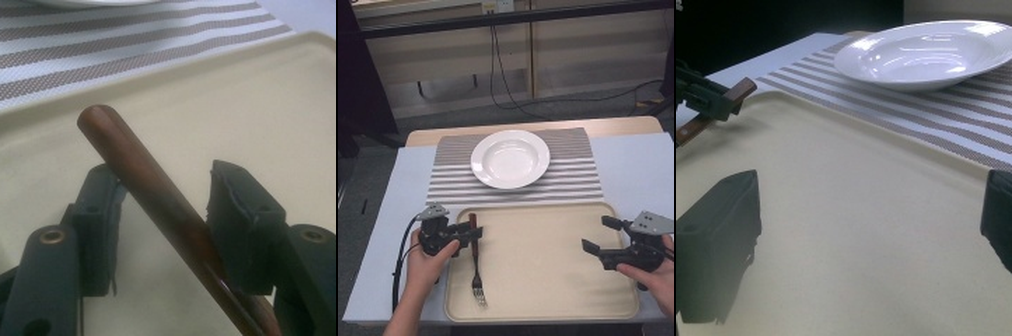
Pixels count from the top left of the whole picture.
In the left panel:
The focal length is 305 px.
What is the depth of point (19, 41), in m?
0.179
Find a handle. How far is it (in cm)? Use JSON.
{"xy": [147, 174], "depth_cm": 8.7}
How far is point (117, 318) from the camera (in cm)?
10.6
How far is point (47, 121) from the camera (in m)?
0.145
